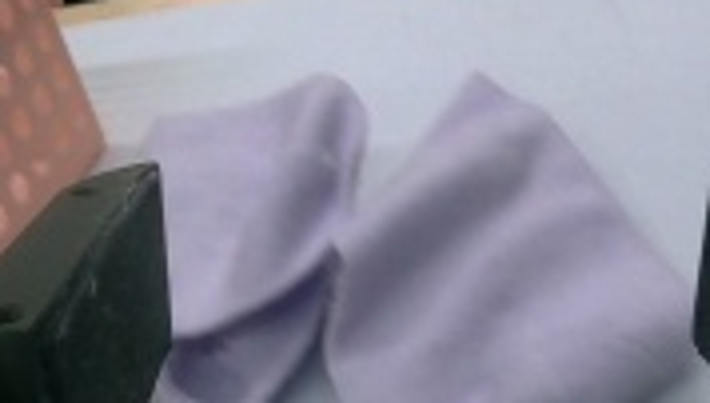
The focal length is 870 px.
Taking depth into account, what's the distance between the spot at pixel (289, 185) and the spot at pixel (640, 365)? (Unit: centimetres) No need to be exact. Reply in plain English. The distance is about 9 cm.
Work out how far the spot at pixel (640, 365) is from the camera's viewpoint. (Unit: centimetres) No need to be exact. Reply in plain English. Somewhere near 18 cm.
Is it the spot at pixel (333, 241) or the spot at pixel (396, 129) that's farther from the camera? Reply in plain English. I'd go with the spot at pixel (396, 129).
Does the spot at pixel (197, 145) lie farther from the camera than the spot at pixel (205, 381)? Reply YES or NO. YES
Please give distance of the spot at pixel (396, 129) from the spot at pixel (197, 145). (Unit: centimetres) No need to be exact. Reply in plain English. Straight line: 7 cm.
